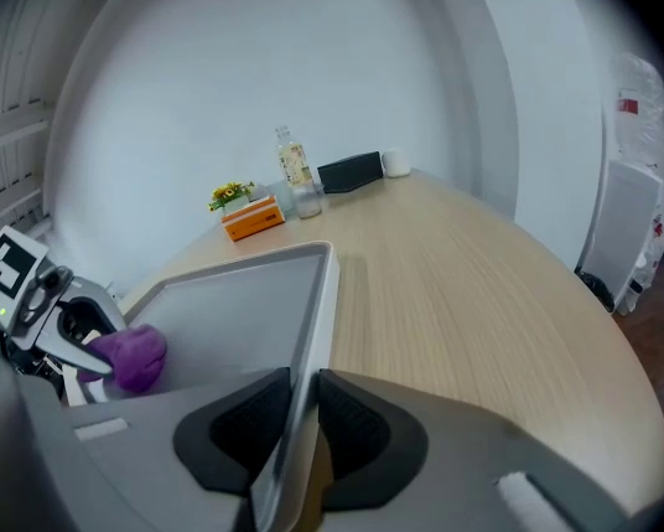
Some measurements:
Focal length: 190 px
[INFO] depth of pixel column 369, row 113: 64.1 centimetres.
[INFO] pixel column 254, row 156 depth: 77.0 centimetres.
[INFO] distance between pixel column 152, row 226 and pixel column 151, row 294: 125.2 centimetres.
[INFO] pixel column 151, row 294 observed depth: 24.7 centimetres.
